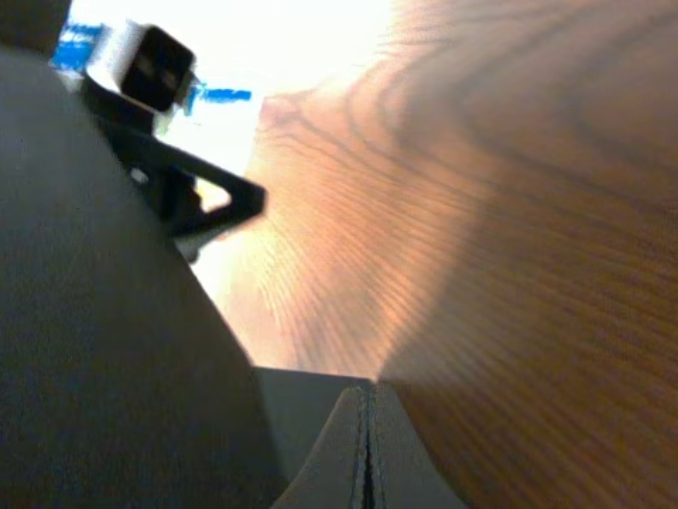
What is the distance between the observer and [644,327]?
14.6cm

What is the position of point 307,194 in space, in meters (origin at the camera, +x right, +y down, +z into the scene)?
(-0.035, -0.068, 0.525)

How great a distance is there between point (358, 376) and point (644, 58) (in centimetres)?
24.8

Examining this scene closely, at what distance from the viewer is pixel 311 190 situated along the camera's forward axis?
0.511 meters

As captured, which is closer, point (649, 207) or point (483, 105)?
point (649, 207)

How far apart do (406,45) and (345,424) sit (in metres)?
0.346

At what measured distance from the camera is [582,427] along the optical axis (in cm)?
16.0

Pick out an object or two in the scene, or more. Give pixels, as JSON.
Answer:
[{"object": "lid", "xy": [41, 311]}]

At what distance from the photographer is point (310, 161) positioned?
0.538 metres

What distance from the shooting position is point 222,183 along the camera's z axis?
235 millimetres

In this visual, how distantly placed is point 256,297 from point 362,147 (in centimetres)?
32.2

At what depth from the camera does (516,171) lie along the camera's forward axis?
0.714ft

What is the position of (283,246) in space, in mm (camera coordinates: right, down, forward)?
(-68, -10, 569)

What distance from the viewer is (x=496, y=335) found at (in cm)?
20.8

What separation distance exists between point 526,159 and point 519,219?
30 millimetres

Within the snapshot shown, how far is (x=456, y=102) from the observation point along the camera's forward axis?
277 mm

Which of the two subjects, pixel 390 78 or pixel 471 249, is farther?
pixel 390 78

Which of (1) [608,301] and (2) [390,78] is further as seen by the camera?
(2) [390,78]
